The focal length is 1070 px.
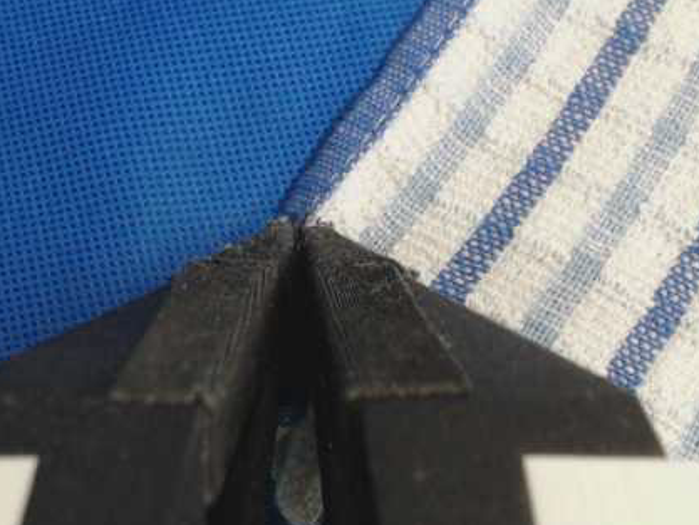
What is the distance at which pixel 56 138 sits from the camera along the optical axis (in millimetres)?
160

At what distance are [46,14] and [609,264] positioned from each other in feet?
0.31

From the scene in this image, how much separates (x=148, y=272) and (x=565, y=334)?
2.43 inches

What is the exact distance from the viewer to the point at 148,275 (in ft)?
0.51

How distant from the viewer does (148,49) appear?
0.16 meters

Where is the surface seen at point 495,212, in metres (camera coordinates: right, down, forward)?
(0.021, -0.007, 0.158)

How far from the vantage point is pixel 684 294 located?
0.16m

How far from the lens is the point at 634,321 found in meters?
0.12

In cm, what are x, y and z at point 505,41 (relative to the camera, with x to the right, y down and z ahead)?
(2.4, -3.4, 16.5)

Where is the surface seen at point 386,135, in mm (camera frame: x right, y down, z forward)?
(5, -19, 158)

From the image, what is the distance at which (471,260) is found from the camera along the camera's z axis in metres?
0.16

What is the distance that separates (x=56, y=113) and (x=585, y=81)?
8.1 centimetres

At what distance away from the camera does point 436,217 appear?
0.515ft

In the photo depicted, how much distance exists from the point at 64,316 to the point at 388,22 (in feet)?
0.22

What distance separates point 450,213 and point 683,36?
0.05 metres

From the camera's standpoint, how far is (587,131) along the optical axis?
0.533 feet

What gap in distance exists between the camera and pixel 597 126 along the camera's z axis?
163mm
